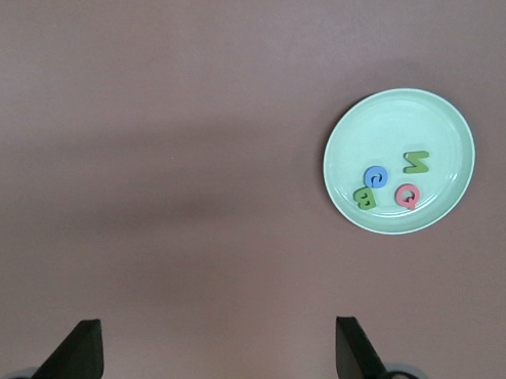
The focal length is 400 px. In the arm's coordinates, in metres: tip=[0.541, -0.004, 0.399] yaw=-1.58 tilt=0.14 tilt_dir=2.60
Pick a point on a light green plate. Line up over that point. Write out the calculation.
Light green plate: at (396, 122)
Where the gripper would land: (255, 155)
Gap right in the picture ~ 0.193 m
Gap up in the picture ~ 0.046 m
Picture right, in the arm's axes = (cos(yaw), sin(yaw)) = (cos(-1.58), sin(-1.58)) = (-0.009, -1.000)
Picture up, in the arm's axes = (-sin(yaw), cos(yaw)) = (1.000, -0.009)
Move = gap right * picture right + gap up * picture up = 0.193 * (-0.009, -1.000) + 0.046 * (1.000, -0.009) = (0.044, -0.193) m
Target = tip + move = (0.541, -0.004) + (0.044, -0.193) = (0.585, -0.197) m
Length of the move = sqrt(0.044**2 + (-0.193)**2) = 0.198 m
Lined up before the move (within 0.02 m)? 0.198 >= 0.02, so no
